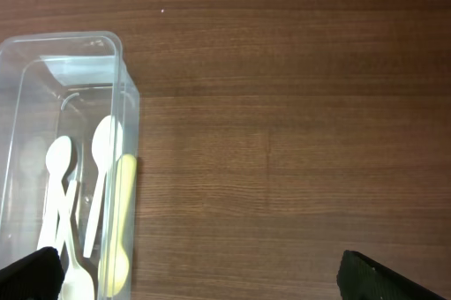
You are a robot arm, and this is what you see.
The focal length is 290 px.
- the white spoon handle at 93,214 lateral position vs fingertips (centimetres): left 12.9
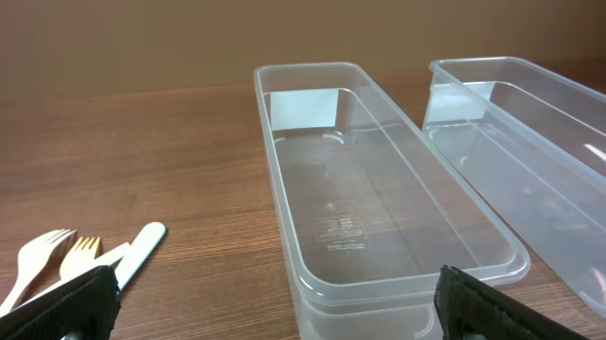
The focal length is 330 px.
- the white handle at 151,235 lateral position vs fingertips (centimetres): left 11.9
